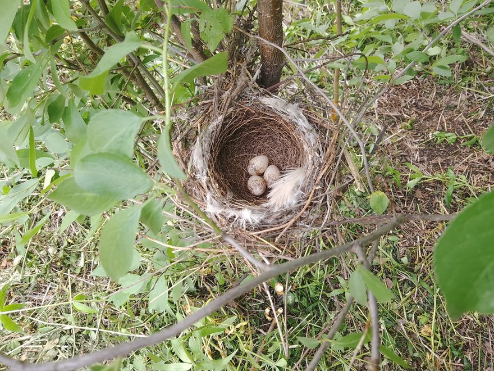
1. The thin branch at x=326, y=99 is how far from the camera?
~0.339 m
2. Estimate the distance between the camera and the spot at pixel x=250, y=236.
~0.368 m
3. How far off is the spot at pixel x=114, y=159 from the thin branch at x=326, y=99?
~0.189 m
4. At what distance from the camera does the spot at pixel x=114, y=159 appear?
~0.210 m
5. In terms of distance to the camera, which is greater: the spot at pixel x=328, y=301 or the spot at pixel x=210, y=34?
the spot at pixel x=328, y=301
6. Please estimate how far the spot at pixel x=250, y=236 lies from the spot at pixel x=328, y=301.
~0.152 m
